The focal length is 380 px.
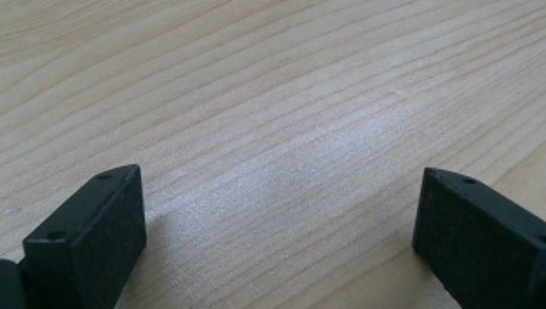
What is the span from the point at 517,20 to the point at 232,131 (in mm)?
131

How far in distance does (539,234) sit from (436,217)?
0.93 inches

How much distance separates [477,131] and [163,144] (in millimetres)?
107

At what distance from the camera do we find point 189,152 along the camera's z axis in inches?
4.74

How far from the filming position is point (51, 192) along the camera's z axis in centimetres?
11.1

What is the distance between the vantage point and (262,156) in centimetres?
12.2

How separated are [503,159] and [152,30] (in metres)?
0.13

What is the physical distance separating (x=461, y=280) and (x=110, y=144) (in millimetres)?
104

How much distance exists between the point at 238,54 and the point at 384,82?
0.06 metres

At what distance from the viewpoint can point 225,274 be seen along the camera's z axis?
102 millimetres

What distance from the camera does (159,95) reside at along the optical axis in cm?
13.1

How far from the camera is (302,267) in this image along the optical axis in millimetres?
105

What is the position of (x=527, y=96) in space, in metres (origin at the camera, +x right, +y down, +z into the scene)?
(0.093, -0.021, 0.146)

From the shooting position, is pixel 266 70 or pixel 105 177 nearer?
pixel 105 177

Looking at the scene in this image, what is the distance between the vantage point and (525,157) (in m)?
0.13

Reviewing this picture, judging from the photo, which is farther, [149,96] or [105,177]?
[149,96]

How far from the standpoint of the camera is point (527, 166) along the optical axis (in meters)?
0.13

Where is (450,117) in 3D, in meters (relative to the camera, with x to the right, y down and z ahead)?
(0.062, -0.013, 0.137)

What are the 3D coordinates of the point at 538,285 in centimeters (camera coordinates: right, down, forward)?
(4.4, 2.2, 6.5)

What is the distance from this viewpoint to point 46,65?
0.435ft
